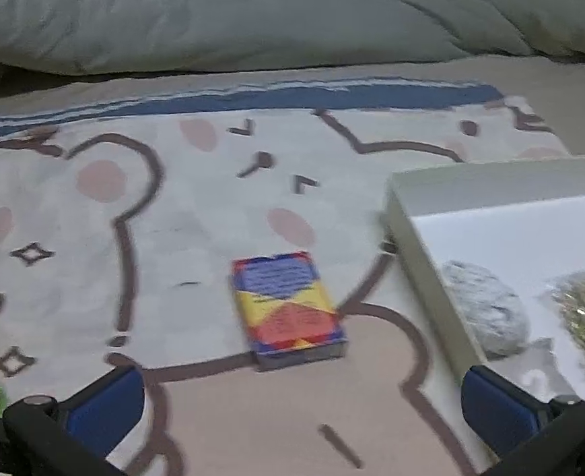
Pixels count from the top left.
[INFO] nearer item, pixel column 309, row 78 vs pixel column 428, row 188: pixel column 428, row 188
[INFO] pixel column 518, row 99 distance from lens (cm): 56.5
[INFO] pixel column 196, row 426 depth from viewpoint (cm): 28.4
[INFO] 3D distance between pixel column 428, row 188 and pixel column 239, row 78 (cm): 31.8
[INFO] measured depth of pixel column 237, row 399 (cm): 30.1
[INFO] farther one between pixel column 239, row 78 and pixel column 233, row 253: pixel column 239, row 78
